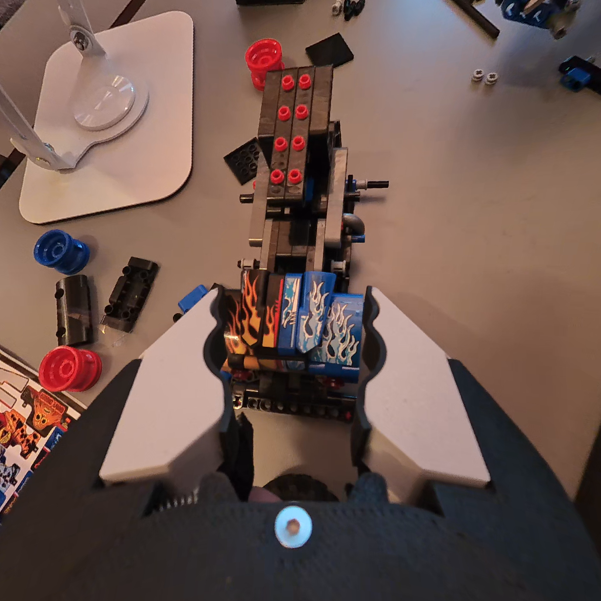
nearer the camera? the red wheel hub at (69, 368) or the blue wheel hub at (61, 251)
1. the red wheel hub
2. the blue wheel hub
1. the red wheel hub
nearer the camera? the point at (426, 474) or the flat black tile at (329, 49)
1. the flat black tile at (329, 49)
2. the point at (426, 474)
2. the point at (426, 474)
Not the pixel distance, the real one: how far is the point at (129, 475) from the red wheel hub at (69, 368)?
1. 5.9cm
2. 19.3cm
3. 10.7cm
2. 19.3cm
How far into the scene is the black curved panel at (73, 309), counting from the camera?
1. 22.1cm
2. 96.4cm
3. 46.2cm
4. 201.3cm
1. 22.1cm
distance camera the black square plate at (244, 159)
1. 24.9cm
2. 48.3cm
3. 12.9cm
1. 24.9cm
How far would I have to move to get from the grey table at (478, 234) to the point at (515, 467) in a straight line?
1. 2.2cm
2. 4.4cm
3. 8.8cm
4. 17.6cm
4. 17.6cm
How far from the camera would you say the grey table at (478, 234) is?
1. 20.0cm
2. 2.0cm
3. 4.4cm
4. 9.3cm
1. 20.0cm
